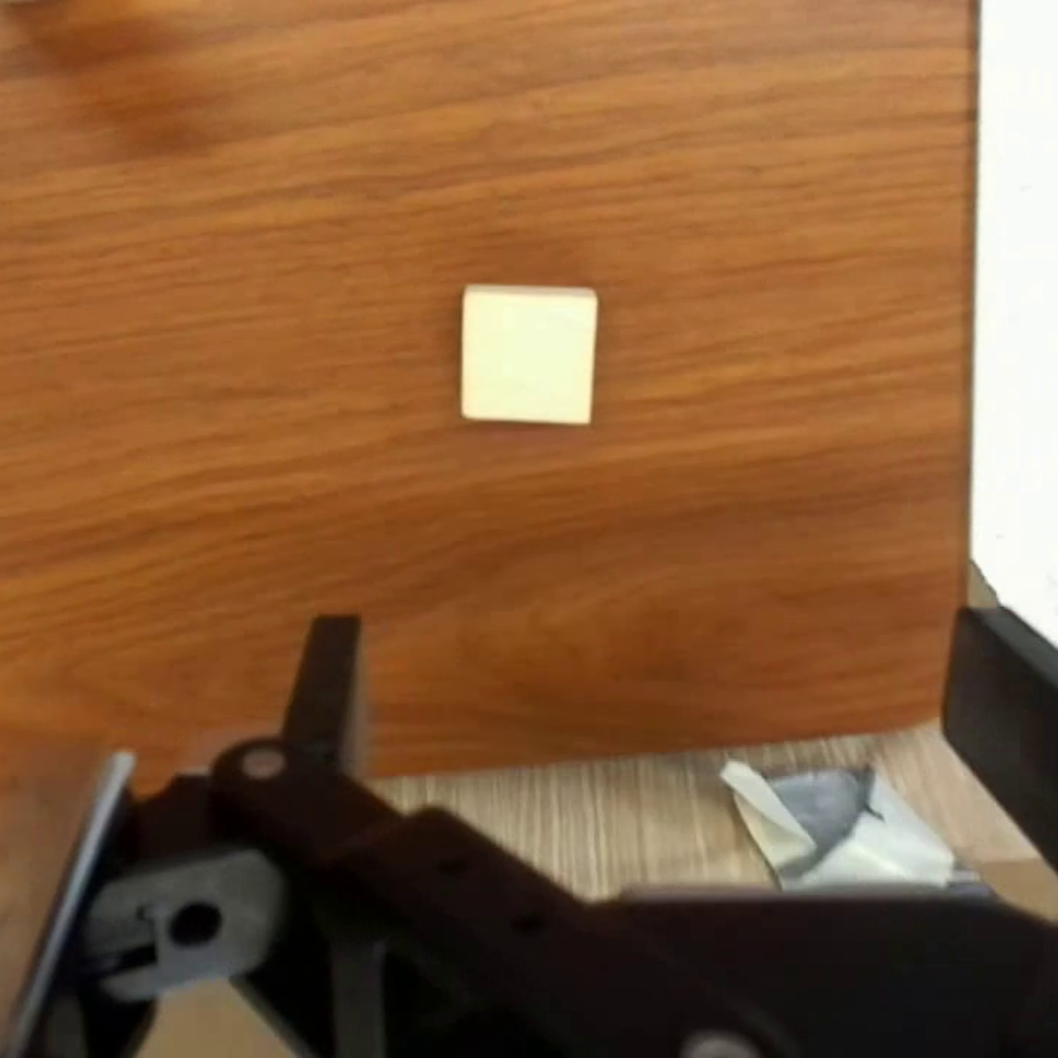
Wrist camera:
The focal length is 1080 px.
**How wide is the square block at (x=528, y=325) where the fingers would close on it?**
Approx. 3.1 centimetres.

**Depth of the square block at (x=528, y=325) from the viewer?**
Approx. 25.5 centimetres.

